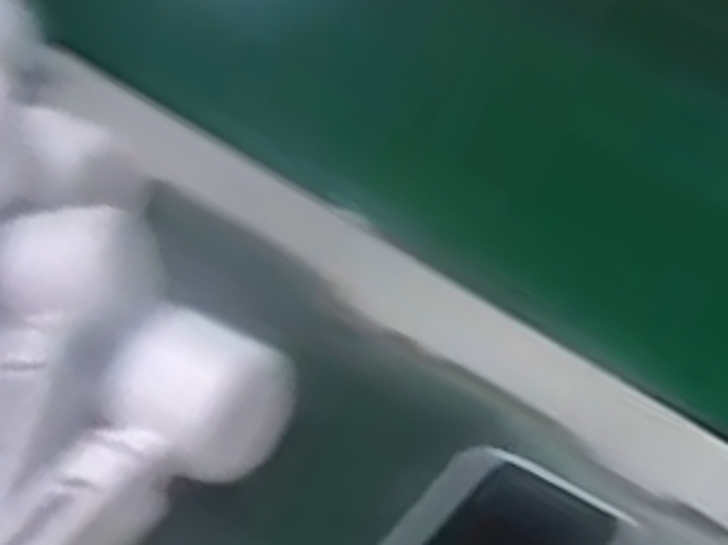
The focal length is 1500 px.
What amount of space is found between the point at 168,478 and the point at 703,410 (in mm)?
351

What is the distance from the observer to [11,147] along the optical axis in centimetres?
61.9

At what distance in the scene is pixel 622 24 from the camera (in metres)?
0.769

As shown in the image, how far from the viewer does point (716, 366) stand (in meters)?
0.794

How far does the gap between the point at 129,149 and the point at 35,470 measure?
7.32 inches

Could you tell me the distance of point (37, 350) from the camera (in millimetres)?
571

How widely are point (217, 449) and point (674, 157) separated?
0.327m

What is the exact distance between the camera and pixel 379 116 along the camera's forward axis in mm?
902

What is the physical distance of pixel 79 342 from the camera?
1.873 feet

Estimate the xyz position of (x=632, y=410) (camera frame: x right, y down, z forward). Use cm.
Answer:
(13.1, 6.7, 72.1)

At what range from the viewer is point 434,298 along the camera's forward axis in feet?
2.222

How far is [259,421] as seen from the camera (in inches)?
22.58

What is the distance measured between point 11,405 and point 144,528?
0.067 metres

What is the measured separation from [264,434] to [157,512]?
1.97 inches

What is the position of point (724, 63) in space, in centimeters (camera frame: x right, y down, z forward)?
(18.5, -10.7, 76.0)

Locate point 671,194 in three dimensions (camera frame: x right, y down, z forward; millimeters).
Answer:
(162, -41, 779)

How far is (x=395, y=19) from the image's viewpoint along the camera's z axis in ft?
2.953
